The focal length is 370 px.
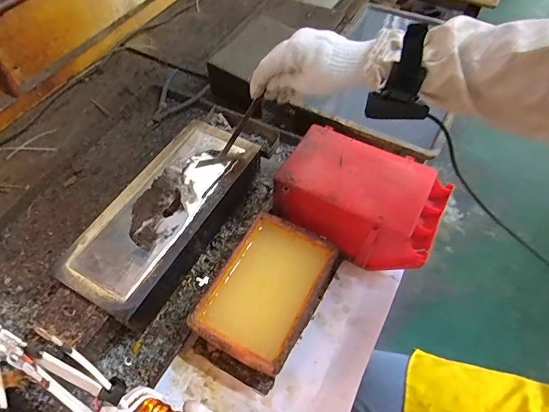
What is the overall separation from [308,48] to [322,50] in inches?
0.62

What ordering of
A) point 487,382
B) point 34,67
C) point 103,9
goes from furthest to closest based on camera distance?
point 103,9 > point 34,67 > point 487,382

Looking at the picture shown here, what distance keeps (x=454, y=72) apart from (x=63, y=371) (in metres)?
0.502

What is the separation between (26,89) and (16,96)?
0.028m

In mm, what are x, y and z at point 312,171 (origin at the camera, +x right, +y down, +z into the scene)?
(55, -51, 554)

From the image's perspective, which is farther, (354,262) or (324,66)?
(354,262)

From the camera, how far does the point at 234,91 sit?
78.6 cm

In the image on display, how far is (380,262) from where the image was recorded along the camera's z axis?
0.557 meters

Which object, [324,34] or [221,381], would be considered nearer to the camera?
[324,34]

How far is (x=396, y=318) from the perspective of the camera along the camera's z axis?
4.983 feet

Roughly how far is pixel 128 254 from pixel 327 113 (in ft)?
1.420

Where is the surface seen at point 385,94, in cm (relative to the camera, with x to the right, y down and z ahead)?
(13.1, -13.2, 44.4)

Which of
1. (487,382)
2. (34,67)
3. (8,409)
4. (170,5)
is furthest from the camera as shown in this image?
(170,5)

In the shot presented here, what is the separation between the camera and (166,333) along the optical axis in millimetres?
520

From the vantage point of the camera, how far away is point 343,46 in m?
0.417

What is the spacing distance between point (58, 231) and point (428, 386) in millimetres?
627

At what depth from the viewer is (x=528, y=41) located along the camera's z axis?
1.114ft

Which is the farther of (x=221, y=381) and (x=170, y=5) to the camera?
(x=170, y=5)

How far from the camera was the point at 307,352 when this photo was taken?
1.691 feet

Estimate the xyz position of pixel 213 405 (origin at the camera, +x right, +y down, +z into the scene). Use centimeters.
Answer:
(-8.0, 25.8, 47.6)

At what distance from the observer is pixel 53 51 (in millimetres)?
834

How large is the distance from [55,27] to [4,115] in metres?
0.230

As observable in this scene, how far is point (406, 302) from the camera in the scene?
1.512 m
